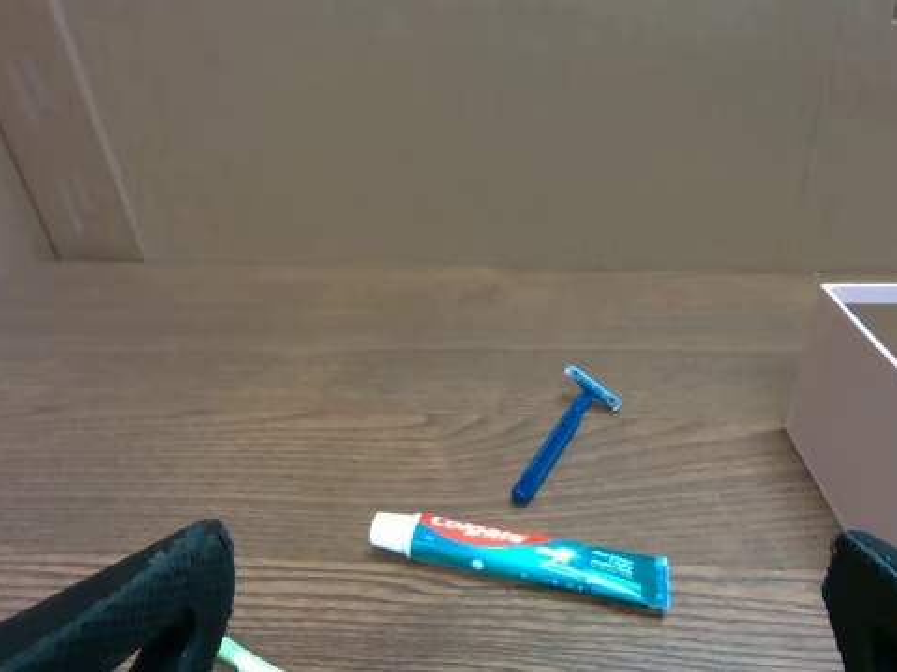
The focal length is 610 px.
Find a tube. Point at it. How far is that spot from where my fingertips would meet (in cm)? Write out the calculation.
Where the fingertips would meet: pixel (529, 552), depth ≈ 9.5 cm
Tube: pixel (526, 557), depth ≈ 28.3 cm
Forward = object depth - fingertip depth = 28.3 - 9.5 = 18.8 cm
Right of the fingertips ≈ -0.4 cm
Down from the fingertips ≈ 6.9 cm
Total distance = sqrt(forward^2 + right^2 + down^2) = sqrt(18.8^2 + (-0.4)^2 + 6.9^2) = 20.0 cm
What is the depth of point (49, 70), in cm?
53.7
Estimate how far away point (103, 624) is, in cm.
6.7
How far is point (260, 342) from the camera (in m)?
0.489
